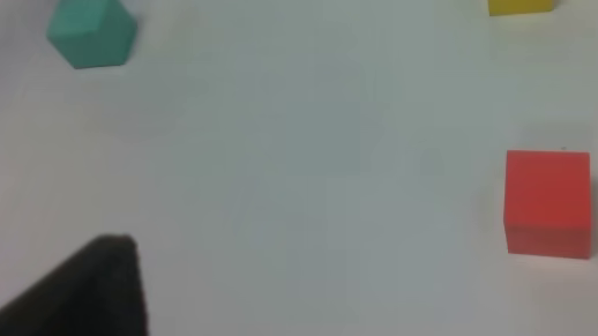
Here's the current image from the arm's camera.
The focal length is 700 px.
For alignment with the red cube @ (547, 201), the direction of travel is right.
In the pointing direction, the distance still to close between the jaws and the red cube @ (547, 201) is 16.6 centimeters.
